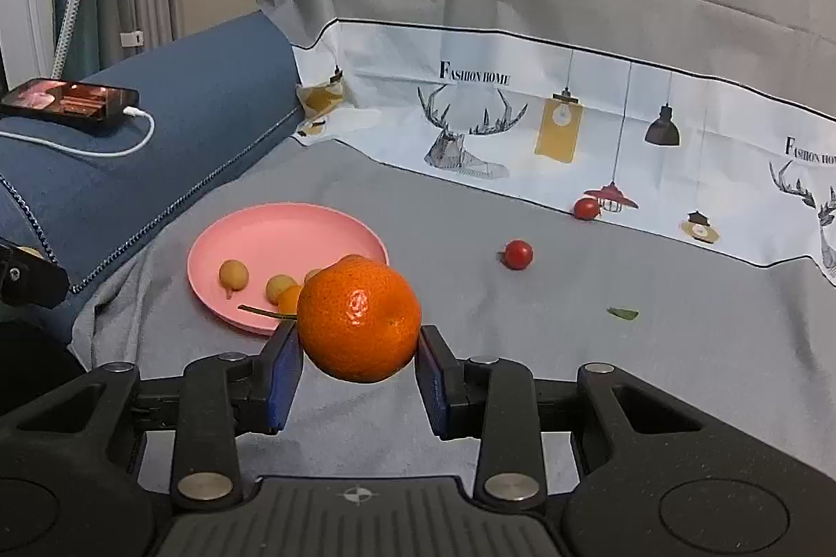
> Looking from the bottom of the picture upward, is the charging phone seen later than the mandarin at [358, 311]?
yes
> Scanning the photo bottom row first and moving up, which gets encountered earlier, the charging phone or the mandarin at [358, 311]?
the mandarin
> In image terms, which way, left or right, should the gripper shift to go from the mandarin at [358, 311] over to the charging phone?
left
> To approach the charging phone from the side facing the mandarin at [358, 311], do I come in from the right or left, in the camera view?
right
